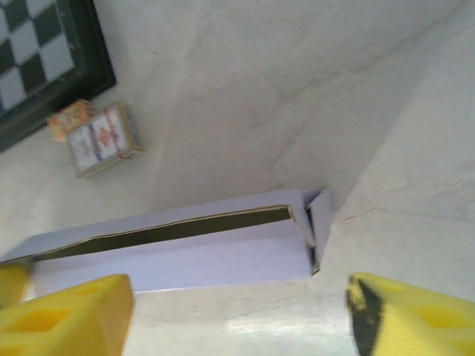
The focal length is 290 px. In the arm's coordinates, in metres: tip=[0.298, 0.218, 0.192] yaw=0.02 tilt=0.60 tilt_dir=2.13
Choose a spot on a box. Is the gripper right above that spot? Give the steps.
Box: at (107, 140)
Where the gripper would land: (273, 256)
Offset right in the image ≈ -0.208 m
Offset up in the image ≈ 0.091 m
Image right, in the arm's axes = (cos(yaw), sin(yaw)) = (cos(0.02), sin(0.02)) = (1.000, 0.020)
Image up, in the arm's axes = (-sin(yaw), cos(yaw)) = (-0.020, 1.000)
Move = offset right × image right + offset up × image up = -0.208 × (1.000, 0.020) + 0.091 × (-0.020, 1.000) = (-0.210, 0.087) m
Target = tip + move = (0.298, 0.218) + (-0.210, 0.087) = (0.088, 0.305) m
Length of the move = √((-0.210)² + 0.087²) = 0.227 m
Lined up (within 0.02 m)? 0.227 ≥ 0.02, so no
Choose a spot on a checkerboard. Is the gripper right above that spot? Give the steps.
Checkerboard: at (35, 52)
Where the gripper would land: (273, 256)
Offset right in the image ≈ -0.291 m
Offset up in the image ≈ 0.196 m
Image right, in the arm's axes = (cos(yaw), sin(yaw)) = (cos(0.02), sin(0.02)) = (1.000, 0.020)
Image up, in the arm's axes = (-sin(yaw), cos(yaw)) = (-0.020, 1.000)
Move = offset right × image right + offset up × image up = -0.291 × (1.000, 0.020) + 0.196 × (-0.020, 1.000) = (-0.295, 0.190) m
Target = tip + move = (0.298, 0.218) + (-0.295, 0.190) = (0.003, 0.408) m
Length of the move = √((-0.295)² + 0.190²) = 0.351 m
Lined up (within 0.02 m)? 0.351 ≥ 0.02, so no
